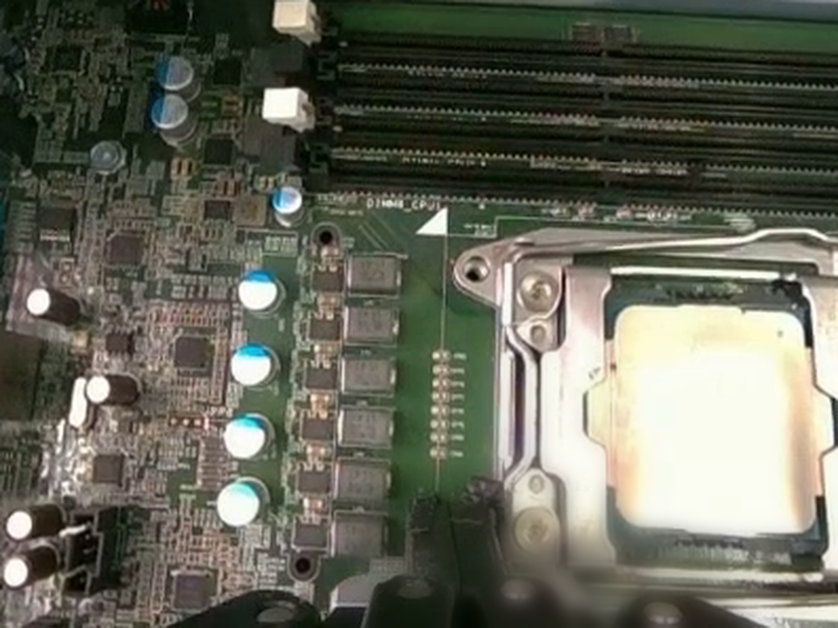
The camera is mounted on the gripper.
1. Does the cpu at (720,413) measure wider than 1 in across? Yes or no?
yes
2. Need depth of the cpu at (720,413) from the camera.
6.5 in.
